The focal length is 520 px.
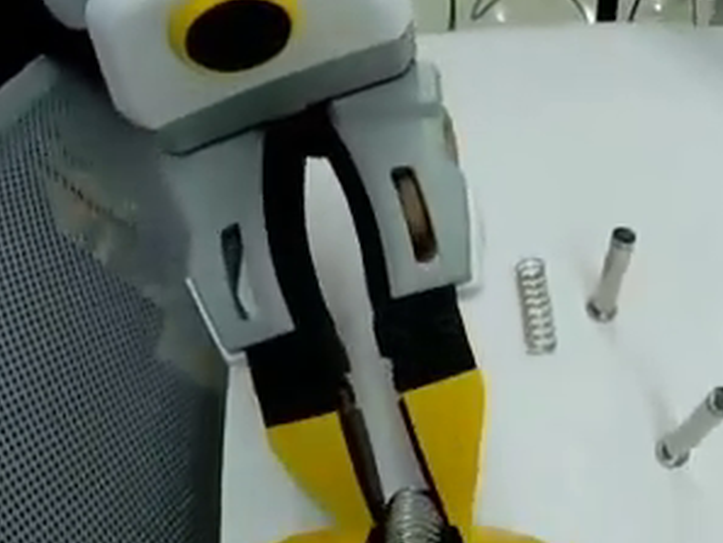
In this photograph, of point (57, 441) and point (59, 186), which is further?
point (59, 186)

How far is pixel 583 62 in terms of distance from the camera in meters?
0.41

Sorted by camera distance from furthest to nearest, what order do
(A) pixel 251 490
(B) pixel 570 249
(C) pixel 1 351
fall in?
1. (B) pixel 570 249
2. (A) pixel 251 490
3. (C) pixel 1 351

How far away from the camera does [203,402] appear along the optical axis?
10.75 inches

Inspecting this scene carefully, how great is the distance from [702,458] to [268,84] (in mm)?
232

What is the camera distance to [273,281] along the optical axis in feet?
0.44

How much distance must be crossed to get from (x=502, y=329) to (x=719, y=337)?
0.396 feet

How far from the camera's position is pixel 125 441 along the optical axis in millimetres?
220

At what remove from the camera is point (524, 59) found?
426mm

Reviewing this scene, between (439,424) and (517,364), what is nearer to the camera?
(439,424)

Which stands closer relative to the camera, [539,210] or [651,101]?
[539,210]

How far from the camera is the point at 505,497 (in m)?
0.20

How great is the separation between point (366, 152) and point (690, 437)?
166 millimetres

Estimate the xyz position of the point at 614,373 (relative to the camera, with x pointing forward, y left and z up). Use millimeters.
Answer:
(226, -123, -49)

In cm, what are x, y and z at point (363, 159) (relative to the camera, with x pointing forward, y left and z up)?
(13.6, 0.0, 3.0)

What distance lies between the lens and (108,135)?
0.859 ft

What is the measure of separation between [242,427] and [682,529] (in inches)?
8.43

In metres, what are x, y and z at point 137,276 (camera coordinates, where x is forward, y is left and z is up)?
(0.259, 0.120, -0.001)

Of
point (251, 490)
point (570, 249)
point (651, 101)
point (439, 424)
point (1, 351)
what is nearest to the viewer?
point (439, 424)

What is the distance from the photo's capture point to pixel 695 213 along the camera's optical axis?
281 mm

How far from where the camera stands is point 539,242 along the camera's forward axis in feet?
0.94

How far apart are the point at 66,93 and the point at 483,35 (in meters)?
0.39
